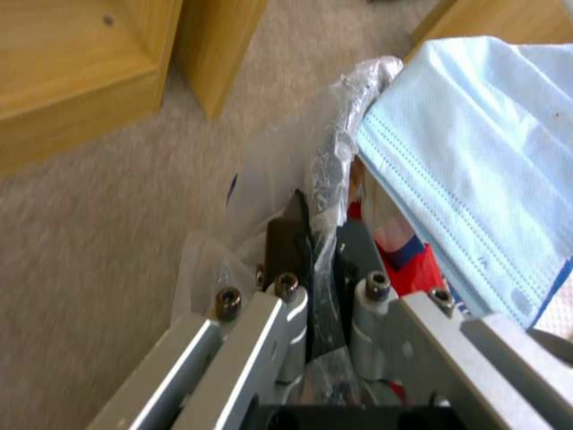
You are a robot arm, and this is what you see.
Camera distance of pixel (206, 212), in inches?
19.9 in

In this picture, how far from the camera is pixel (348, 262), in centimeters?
10.3 cm

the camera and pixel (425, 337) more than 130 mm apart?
no

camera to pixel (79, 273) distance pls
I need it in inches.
15.0 in

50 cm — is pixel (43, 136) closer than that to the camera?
yes

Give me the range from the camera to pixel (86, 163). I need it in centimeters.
42.6 cm

